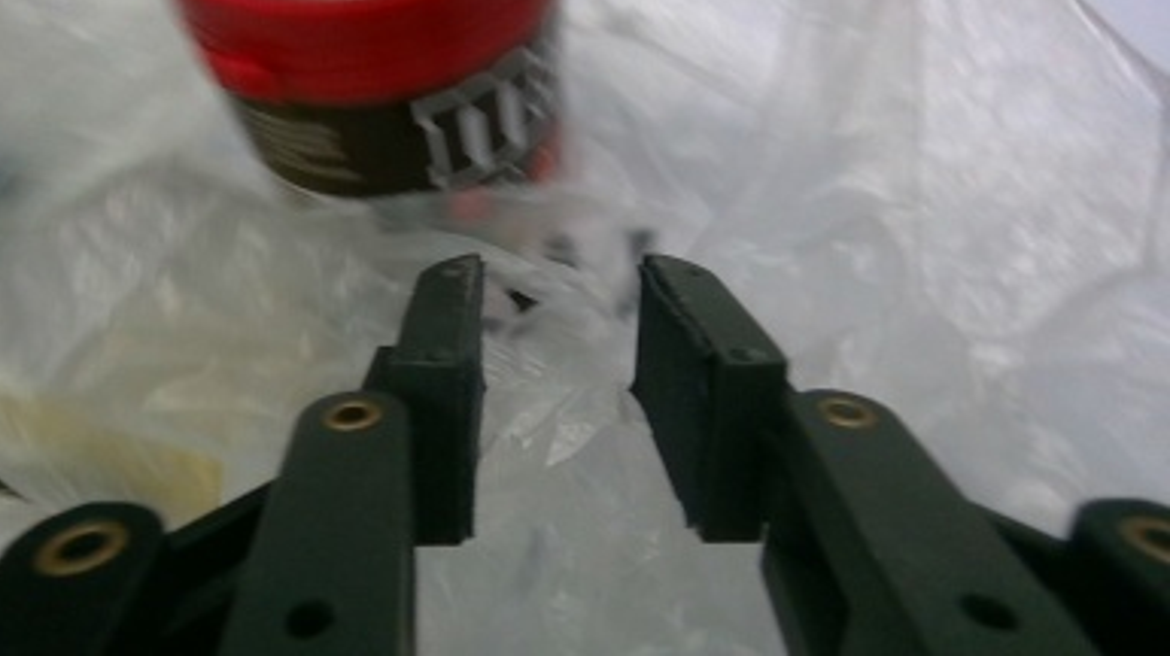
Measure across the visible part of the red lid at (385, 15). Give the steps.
True size ≈ 5.1 cm
Opposite edges: (183, 15), (545, 15)
Size in the image = 545 − 183 = 362 px
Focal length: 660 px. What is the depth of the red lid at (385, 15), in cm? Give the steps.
Distance = focal length × true size / size in the image = 660 × 5.1 / 362 = 9.3 cm
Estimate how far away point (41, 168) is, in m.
0.16
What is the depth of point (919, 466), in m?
0.06
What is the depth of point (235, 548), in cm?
6.2
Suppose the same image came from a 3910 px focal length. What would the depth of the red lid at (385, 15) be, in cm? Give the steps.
Distance = focal length × true size / size in the image = 3910 × 5.1 / 362 = 55.1 cm
